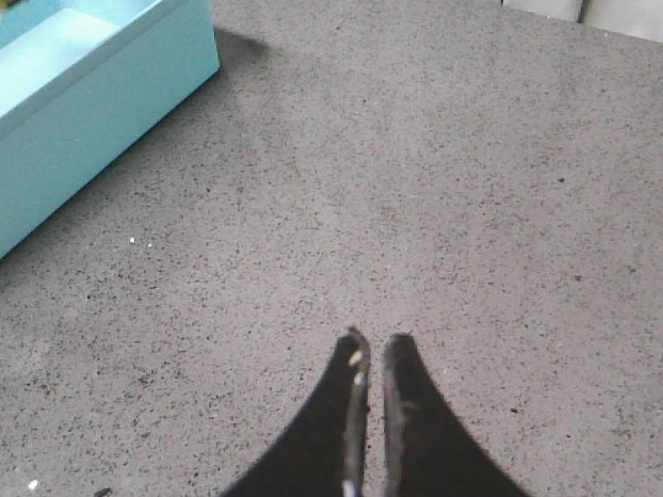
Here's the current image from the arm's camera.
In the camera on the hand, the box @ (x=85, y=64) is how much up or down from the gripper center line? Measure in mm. up 19 mm
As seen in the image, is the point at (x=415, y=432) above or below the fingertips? below
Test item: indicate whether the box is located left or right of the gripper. left
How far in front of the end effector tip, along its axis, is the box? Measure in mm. 349 mm
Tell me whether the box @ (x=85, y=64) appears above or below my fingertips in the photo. above
